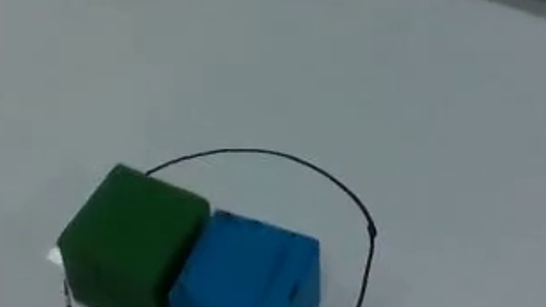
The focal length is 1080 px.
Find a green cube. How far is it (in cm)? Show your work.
Pixel: (126, 244)
Edges: (69, 223), (180, 267)
Apparent size = √((180 - 69)² + (267 - 223)²) = 119 px
True size ≈ 5.4 cm
Distance from the camera = focal length × true size / apparent size = 1080 × 5.4 / 119 = 49.0 cm
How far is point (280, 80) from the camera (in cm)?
60.3
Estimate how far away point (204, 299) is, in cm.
44.7
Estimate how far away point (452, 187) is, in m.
0.549
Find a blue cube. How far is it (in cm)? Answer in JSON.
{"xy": [245, 297], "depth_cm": 44.7}
